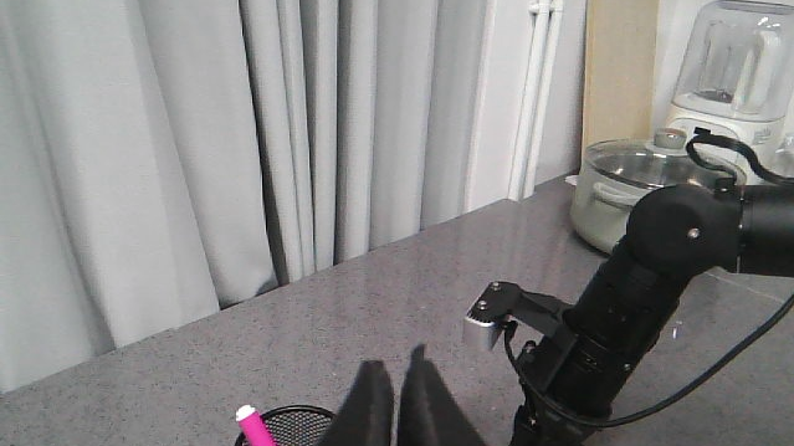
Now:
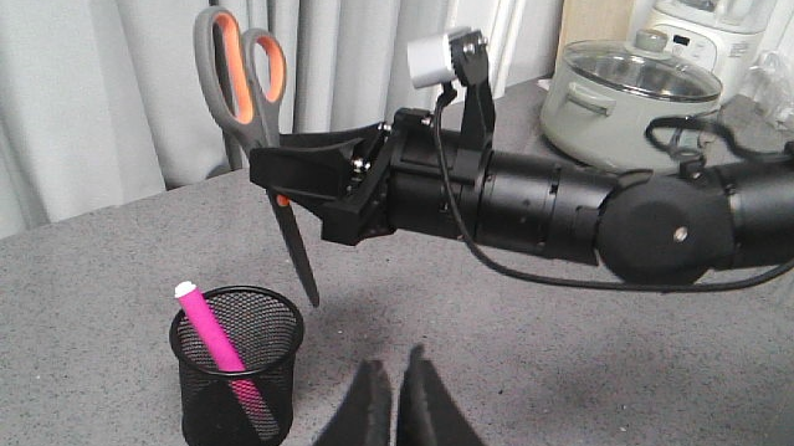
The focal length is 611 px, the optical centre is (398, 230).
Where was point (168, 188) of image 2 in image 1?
[221, 307]
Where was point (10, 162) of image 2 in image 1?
[82, 294]
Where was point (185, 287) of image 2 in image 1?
[246, 411]
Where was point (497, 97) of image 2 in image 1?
[528, 196]
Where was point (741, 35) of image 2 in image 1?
[761, 123]
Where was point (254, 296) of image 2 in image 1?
[308, 415]
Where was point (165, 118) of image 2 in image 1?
[219, 243]
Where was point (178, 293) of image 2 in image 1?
[239, 417]
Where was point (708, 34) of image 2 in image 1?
[728, 124]
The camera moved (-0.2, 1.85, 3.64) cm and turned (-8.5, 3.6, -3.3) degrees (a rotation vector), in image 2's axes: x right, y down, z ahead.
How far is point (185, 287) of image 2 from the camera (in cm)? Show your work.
Same point in image 1: (246, 411)
Lens distortion: small
With the camera's turn undone = (246, 411) rotated by (8.5, -3.6, 3.3) degrees = (202, 308)
Shift in y = 308 - 287 = 21 px
Pixels from centre = 308 - 230 = 78 px
Depth = (focal length * move down - pixels from centre * move ahead) / shift = (611 * 1.85 - 78 * 3.64) / 21 = (1130.35 - 283.92) / 21 = 846.43 / 21 = 40.3 cm
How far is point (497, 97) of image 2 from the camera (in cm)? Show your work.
Same point in image 1: (528, 196)
Lens distortion: small
With the camera's turn undone = (528, 196) rotated by (8.5, -3.6, 3.3) degrees = (495, 111)
Shift in y = 111 - 97 = 14 px
Pixels from centre = 111 - 230 = -119 px
Depth = (focal length * move down - pixels from centre * move ahead) / shift = (611 * 1.85 - (-119) * 3.64) / 14 = (1130.35 - (-433.16)) / 14 = 1563.51 / 14 = 111.7 cm
